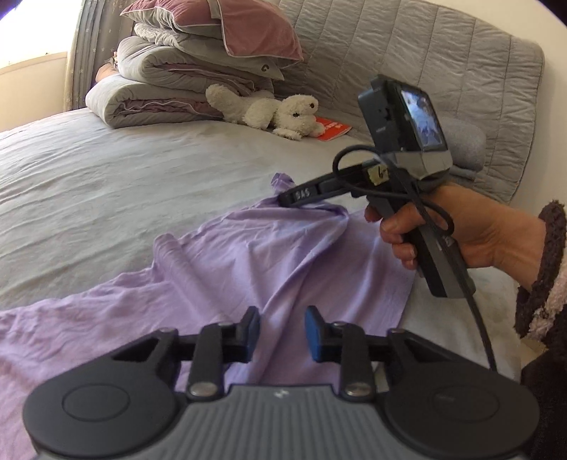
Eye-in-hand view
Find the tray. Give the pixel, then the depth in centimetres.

I can't see the tray here.

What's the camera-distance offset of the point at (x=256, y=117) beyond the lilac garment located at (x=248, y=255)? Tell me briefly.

Something like 41.5 cm.

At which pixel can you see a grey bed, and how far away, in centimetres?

(x=106, y=184), 29.9 cm

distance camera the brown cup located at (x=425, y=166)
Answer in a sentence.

No brown cup in view, so I can't say.

